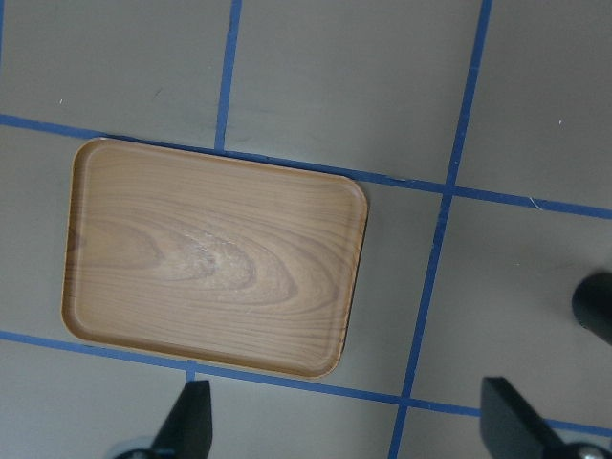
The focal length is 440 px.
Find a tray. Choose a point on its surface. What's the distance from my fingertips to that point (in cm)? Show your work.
Where the fingertips would meet: pixel (343, 390), depth ≈ 16.0 cm
Tray: pixel (203, 257), depth ≈ 47.8 cm
Forward = object depth − fingertip depth = 47.8 − 16.0 = 31.8 cm
Right of the fingertips ≈ -12.6 cm
Down from the fingertips ≈ -2.9 cm
Distance = √(forward² + right² + down²) = √(31.8² + (-12.6)² + (-2.9)²) = 34.3 cm
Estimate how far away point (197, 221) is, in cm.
47.3
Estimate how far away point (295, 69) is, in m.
0.448
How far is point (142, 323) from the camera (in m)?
0.492
